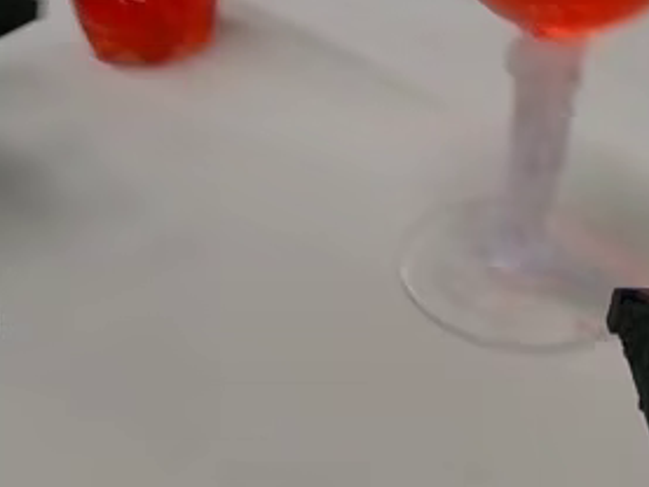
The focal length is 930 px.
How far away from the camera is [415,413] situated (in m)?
0.262

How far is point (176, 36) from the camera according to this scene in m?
0.407

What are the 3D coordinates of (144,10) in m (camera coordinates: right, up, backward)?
(-0.077, 0.100, -0.389)

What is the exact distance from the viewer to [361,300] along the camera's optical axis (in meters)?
0.296

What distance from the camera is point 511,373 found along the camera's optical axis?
274mm

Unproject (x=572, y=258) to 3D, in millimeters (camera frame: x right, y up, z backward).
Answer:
(79, -5, -310)

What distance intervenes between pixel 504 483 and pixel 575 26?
0.115 metres

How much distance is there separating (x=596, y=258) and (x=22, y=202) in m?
0.202

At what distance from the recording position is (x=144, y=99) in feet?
1.303

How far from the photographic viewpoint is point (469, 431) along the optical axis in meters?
0.258

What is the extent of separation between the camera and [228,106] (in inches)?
15.49

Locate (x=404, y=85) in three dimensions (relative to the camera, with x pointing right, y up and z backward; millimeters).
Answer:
(33, 68, -404)

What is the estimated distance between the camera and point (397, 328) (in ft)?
0.941

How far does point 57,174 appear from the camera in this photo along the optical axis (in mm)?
352
